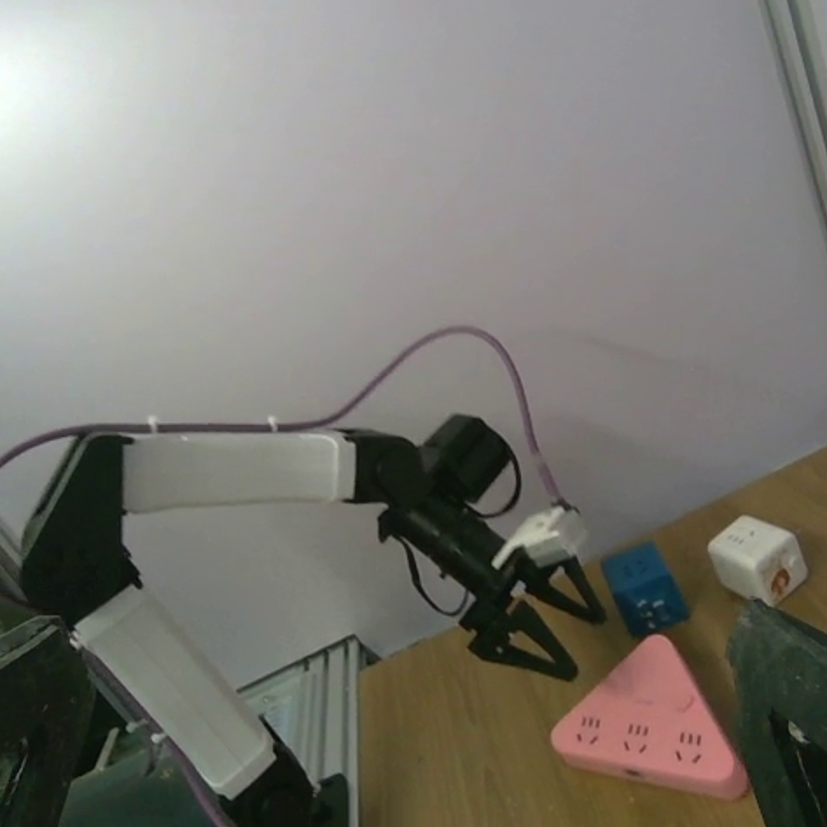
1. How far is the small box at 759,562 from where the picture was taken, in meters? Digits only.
0.608
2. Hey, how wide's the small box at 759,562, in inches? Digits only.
3.1
